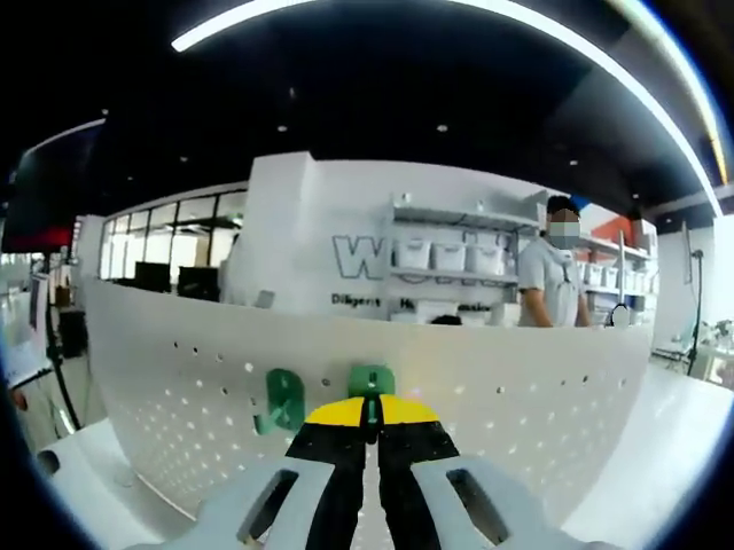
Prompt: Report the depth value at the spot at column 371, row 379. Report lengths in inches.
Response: 4.8

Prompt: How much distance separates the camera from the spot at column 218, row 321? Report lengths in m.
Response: 0.134

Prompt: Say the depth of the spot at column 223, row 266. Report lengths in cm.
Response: 233.0

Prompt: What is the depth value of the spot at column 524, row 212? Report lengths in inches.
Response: 94.0

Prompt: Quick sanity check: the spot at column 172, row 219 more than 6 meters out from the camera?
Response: No.

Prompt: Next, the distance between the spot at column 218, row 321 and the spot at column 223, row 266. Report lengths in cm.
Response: 269.0

